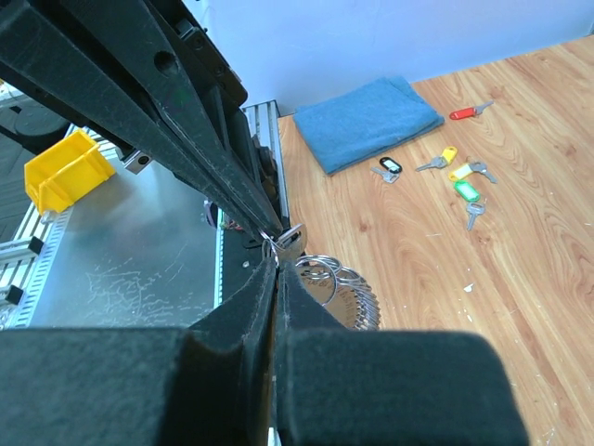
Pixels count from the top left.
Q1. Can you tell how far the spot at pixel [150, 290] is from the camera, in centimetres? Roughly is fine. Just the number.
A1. 59

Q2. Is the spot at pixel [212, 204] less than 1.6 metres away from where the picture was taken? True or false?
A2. True

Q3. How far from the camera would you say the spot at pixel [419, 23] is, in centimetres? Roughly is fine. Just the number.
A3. 73

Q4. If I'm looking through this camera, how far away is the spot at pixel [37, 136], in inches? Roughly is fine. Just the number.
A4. 57

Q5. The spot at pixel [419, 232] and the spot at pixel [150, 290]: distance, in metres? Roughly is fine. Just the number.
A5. 0.44

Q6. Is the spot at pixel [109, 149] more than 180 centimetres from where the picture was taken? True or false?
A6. False

